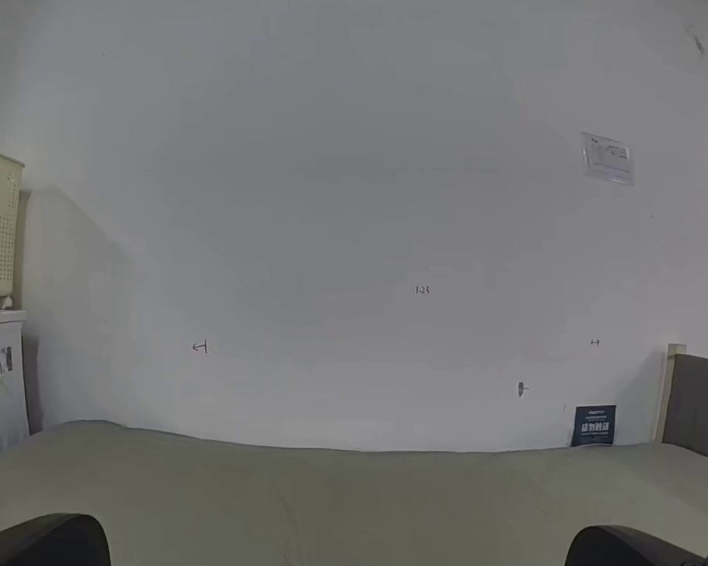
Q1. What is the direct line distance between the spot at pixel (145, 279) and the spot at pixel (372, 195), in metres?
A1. roughly 0.725 metres

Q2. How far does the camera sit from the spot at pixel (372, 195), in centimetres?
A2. roughly 116.9 centimetres

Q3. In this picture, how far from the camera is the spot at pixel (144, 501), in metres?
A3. roughly 0.644 metres

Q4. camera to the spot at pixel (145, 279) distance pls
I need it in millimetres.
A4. roughly 1128 millimetres

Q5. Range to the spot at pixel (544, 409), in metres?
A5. roughly 1.157 metres

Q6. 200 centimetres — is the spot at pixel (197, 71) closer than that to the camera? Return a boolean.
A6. true

